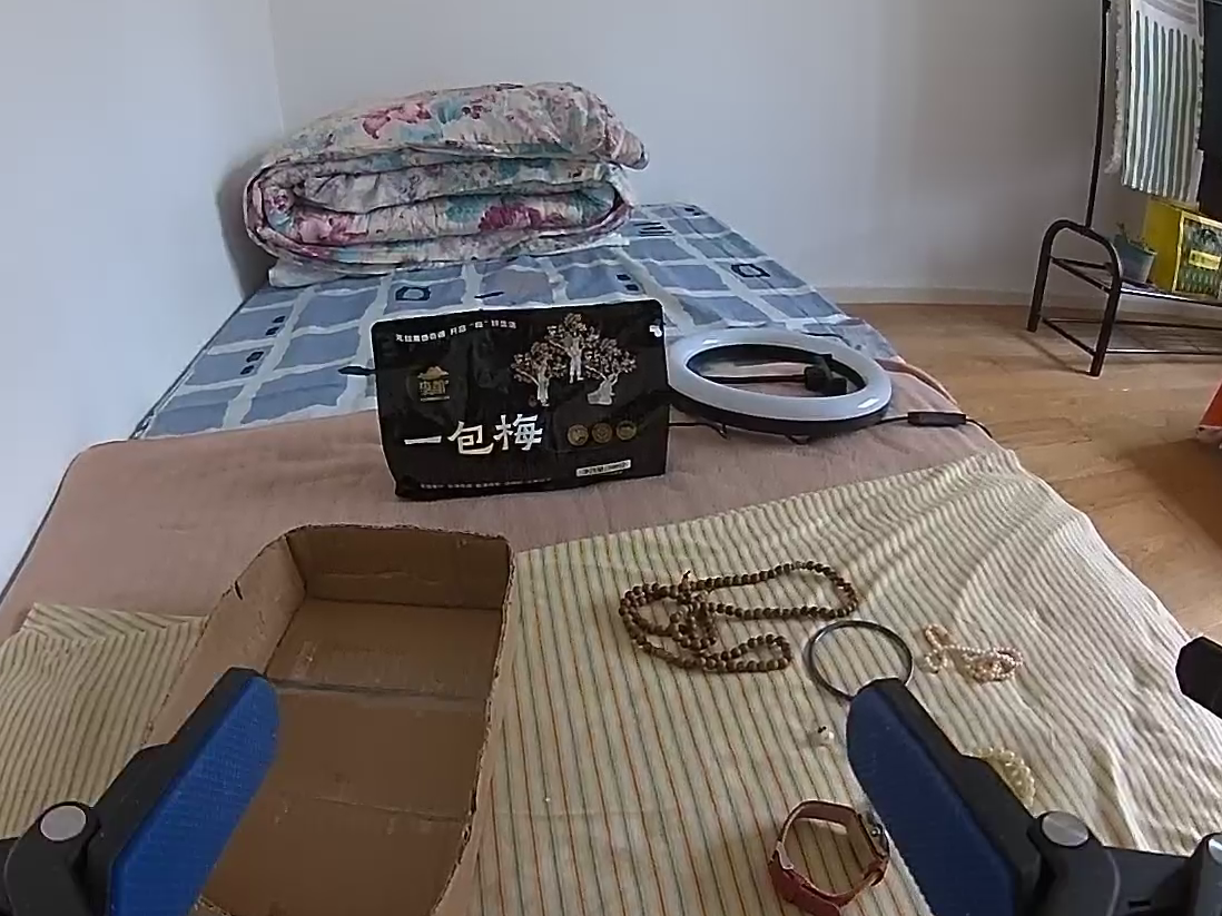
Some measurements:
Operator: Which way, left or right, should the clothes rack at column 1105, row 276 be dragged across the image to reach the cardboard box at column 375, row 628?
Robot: left
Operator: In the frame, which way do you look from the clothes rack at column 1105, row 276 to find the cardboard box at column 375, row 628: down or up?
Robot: down
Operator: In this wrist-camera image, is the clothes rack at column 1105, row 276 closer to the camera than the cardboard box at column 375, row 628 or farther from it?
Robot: farther
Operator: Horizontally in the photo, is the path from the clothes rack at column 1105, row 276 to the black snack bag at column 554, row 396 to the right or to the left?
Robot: left
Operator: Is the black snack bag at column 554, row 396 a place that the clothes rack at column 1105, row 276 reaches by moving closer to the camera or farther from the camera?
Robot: closer
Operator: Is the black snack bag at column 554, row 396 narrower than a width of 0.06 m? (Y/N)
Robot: N
